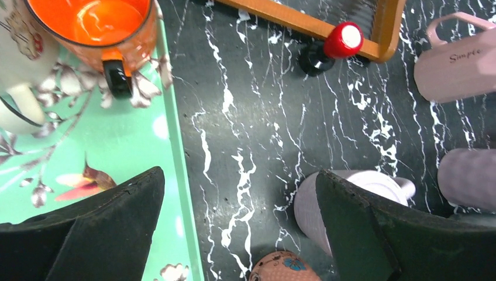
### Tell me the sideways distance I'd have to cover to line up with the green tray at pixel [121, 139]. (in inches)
Looks like 4.9 in left.

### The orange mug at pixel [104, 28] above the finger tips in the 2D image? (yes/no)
Yes.

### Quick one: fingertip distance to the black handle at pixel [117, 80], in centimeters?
roughly 12.9 cm

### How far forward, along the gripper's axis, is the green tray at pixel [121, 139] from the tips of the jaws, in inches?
It's 3.5 in.

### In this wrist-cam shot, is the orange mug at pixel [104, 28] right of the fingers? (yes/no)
no

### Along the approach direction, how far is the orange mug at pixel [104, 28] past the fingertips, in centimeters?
Still 16.4 cm.

